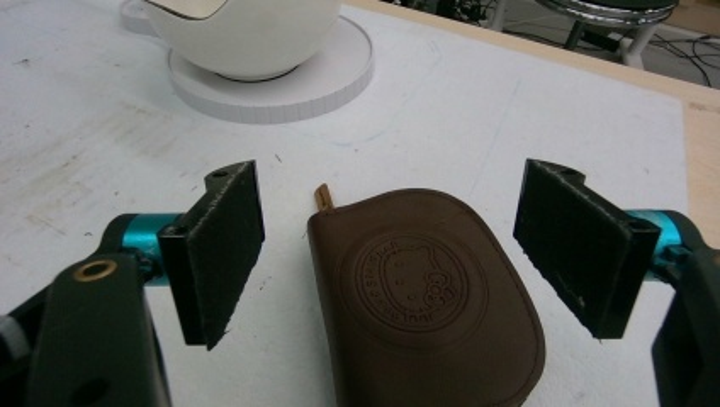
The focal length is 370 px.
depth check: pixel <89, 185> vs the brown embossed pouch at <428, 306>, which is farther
pixel <89, 185>
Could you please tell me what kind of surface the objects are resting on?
A scuffed white tabletop
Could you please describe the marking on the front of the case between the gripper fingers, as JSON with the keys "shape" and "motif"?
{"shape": "circle", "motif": "cartoon cat face with a bow"}
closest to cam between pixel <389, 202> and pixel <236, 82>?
pixel <389, 202>
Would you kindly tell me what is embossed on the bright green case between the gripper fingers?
The case is brown, with a cartoon cat face embossed.
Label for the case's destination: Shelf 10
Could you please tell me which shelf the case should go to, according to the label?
Shelf 10
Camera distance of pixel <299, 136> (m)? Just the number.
0.251
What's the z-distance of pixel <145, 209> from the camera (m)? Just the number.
0.206
